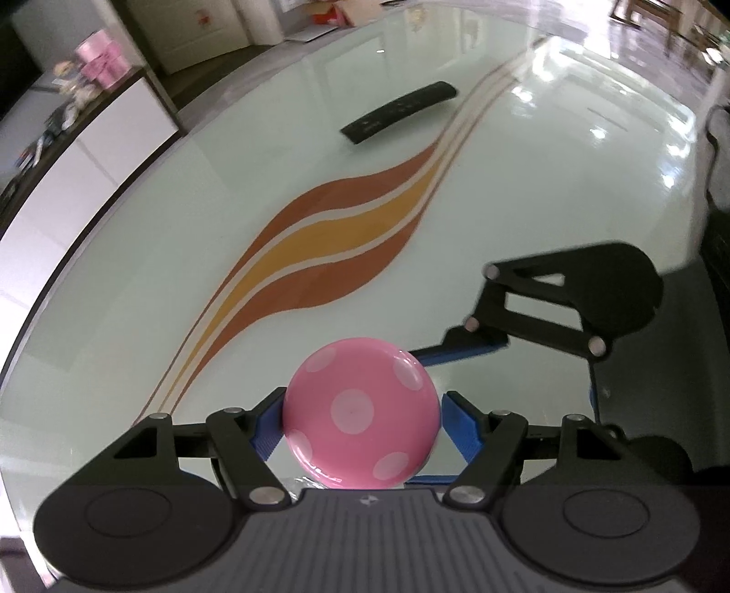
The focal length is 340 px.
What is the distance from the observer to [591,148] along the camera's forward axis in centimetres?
32.3

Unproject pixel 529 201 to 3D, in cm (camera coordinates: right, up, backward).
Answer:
(16.3, 11.3, -30.4)

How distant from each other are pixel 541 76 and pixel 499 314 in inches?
19.69

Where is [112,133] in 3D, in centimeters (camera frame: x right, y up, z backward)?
(-104.0, 73.3, -95.0)

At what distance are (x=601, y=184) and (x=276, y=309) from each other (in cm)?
37.7

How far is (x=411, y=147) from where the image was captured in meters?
0.354

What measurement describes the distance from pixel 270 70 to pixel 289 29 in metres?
0.472

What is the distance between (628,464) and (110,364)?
1.454 feet

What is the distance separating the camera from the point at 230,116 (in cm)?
44.9

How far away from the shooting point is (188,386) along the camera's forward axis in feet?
0.939

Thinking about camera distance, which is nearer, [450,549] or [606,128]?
[450,549]

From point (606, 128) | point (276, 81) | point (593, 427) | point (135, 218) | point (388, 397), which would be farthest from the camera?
point (276, 81)

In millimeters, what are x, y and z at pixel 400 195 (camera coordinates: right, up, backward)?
(32, 118, -327)

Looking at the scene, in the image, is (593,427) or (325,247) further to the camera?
(325,247)

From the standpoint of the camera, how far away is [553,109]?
1.175 feet

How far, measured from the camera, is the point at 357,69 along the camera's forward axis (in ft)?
1.473

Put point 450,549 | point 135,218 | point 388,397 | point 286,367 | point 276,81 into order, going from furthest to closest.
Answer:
1. point 276,81
2. point 135,218
3. point 286,367
4. point 388,397
5. point 450,549

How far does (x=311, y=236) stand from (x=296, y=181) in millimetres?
84

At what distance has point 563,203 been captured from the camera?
0.299 meters

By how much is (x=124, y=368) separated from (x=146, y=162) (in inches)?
53.02

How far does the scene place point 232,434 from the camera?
84mm

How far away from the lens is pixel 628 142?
323 millimetres

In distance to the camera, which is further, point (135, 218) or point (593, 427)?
point (135, 218)
